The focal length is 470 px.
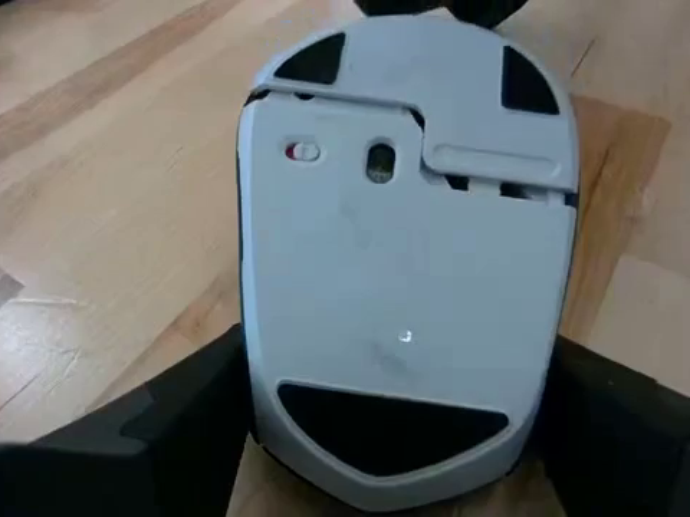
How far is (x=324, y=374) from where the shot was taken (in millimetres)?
80

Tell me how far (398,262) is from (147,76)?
0.567ft

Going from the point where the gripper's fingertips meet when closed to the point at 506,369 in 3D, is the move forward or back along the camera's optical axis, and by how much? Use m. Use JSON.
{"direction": "back", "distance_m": 0.030}

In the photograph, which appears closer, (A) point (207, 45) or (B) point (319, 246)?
(B) point (319, 246)

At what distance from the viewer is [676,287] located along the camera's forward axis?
0.123 meters

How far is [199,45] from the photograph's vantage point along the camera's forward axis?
0.710ft

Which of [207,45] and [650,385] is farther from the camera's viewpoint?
[207,45]

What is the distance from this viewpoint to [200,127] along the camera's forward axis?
6.97 inches

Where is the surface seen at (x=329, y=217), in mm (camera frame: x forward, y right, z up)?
(85, -3, 7)

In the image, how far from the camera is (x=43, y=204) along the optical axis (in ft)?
0.512

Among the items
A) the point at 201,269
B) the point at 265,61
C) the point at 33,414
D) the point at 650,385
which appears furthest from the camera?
the point at 265,61

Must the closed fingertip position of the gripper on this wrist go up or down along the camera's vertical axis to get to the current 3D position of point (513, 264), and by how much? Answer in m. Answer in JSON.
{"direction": "up", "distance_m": 0.019}

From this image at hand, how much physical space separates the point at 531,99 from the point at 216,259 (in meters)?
0.093

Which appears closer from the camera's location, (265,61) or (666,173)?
(666,173)

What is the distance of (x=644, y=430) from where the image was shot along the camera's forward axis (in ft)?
0.207

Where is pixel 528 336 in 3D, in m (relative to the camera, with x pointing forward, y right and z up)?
(0.081, 0.032, -0.014)

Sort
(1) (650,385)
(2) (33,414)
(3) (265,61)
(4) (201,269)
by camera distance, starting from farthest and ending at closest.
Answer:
(3) (265,61) → (4) (201,269) → (2) (33,414) → (1) (650,385)

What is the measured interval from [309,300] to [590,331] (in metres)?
0.076

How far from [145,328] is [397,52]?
93mm

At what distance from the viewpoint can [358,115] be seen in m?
0.088

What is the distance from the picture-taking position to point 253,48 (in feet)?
0.694

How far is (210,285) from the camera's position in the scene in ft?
0.431

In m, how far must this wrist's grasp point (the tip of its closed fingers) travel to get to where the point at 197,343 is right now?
0.048

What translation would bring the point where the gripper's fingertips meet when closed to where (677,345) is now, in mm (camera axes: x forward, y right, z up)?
(3, 72, -1)

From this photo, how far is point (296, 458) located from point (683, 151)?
0.159m

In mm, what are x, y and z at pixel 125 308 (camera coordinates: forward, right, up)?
(128, -61, -14)
